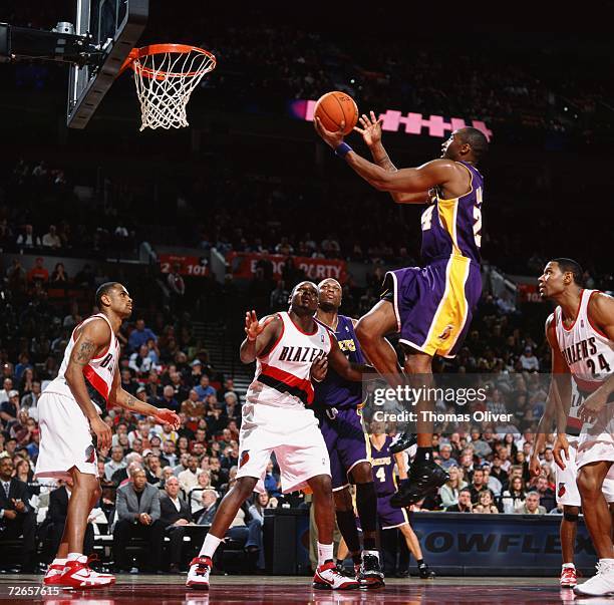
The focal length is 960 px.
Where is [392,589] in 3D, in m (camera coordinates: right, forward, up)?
(0.62, 7.01, -2.09)

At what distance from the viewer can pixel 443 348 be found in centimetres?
578

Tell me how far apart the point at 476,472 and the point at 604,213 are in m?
18.6

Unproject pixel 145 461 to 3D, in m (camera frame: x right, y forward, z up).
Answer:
(-1.91, 11.44, -1.88)

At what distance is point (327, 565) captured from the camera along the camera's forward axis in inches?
268

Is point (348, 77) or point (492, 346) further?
point (348, 77)

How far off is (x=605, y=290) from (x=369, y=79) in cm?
802

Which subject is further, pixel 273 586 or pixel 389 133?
pixel 389 133

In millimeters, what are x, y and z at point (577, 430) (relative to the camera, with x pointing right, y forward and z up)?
(2388, 8516, -1134)

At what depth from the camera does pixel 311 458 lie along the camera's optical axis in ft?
21.9

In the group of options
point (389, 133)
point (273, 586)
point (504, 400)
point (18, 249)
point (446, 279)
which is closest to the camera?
point (446, 279)

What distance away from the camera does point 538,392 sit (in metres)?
16.7

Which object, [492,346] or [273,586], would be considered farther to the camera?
[492,346]

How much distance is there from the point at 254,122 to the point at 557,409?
1906cm

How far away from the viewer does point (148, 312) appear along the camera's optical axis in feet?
59.3

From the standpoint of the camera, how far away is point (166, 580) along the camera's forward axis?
844 centimetres

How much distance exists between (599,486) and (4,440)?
323 inches

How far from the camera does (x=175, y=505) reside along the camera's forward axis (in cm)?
1067

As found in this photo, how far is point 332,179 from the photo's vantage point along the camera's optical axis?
1057 inches

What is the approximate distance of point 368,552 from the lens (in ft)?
23.5

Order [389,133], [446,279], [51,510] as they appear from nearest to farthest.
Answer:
[446,279], [51,510], [389,133]

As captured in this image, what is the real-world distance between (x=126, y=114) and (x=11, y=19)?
3.48 m

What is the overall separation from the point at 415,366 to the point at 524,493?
7.45 metres
